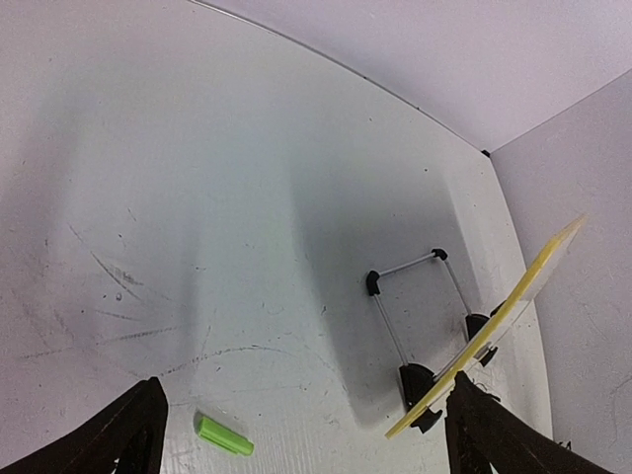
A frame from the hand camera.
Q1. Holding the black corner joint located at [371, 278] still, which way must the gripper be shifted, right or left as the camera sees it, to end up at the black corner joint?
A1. Right.

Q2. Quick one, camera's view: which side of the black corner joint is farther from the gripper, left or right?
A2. Right.

